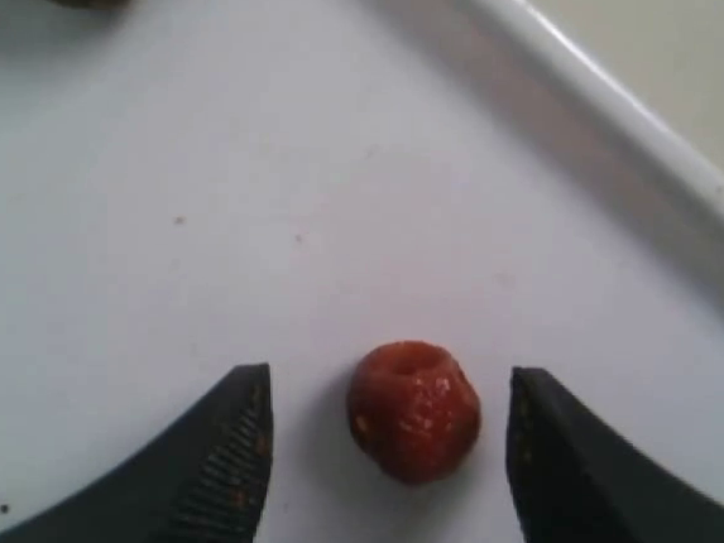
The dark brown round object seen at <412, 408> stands 2.4cm high.
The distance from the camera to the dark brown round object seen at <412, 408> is 11.2cm.
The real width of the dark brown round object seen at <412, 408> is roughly 2.7cm.
